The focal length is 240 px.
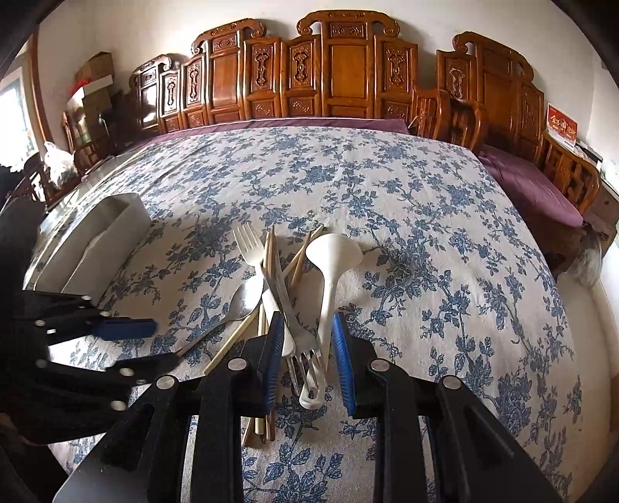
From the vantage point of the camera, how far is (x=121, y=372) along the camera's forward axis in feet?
0.332

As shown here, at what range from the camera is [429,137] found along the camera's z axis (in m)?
0.644

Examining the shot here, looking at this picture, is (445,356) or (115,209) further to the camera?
(115,209)

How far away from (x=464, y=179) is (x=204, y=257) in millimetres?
442

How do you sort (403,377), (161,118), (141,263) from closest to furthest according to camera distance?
(403,377) < (141,263) < (161,118)

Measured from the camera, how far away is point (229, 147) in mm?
495

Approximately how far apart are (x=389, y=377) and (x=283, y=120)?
4.020 feet

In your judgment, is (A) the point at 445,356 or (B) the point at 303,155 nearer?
(A) the point at 445,356

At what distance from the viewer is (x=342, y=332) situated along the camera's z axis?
10.3 centimetres

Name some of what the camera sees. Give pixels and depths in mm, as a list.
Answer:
- ladle (331, 271): 200 mm

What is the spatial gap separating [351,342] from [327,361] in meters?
0.080

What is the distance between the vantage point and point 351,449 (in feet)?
0.392

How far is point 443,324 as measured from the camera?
17.7cm

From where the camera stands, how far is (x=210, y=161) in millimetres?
448

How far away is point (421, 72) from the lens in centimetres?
80.3

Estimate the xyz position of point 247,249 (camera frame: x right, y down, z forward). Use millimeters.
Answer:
(-66, -13, 251)

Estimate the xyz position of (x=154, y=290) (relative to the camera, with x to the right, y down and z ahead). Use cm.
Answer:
(-16.6, 3.2, 21.8)

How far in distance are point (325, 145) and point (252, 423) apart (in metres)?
0.481
